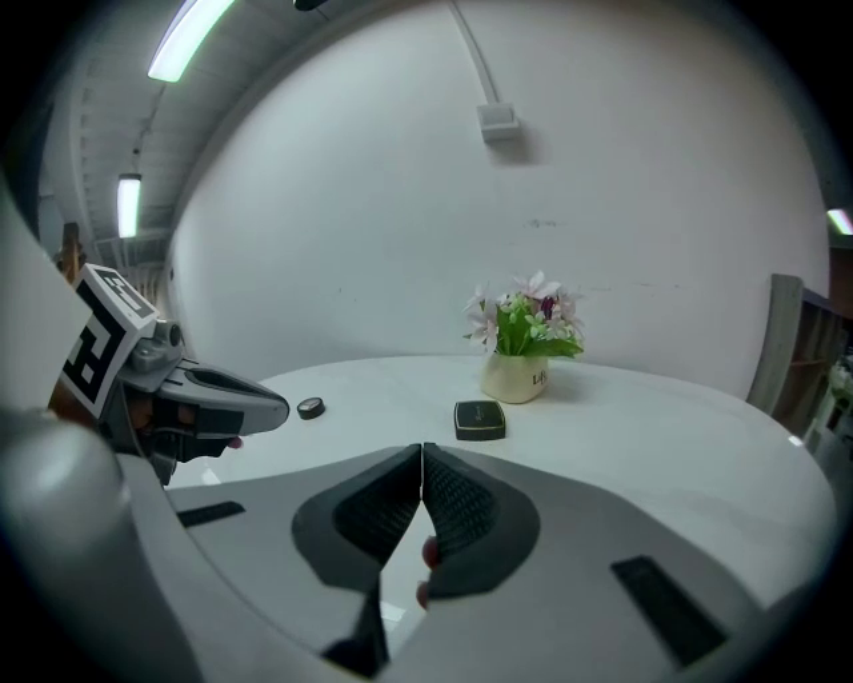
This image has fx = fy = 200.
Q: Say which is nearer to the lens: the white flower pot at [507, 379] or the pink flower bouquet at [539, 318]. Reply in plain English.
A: The pink flower bouquet is closest.
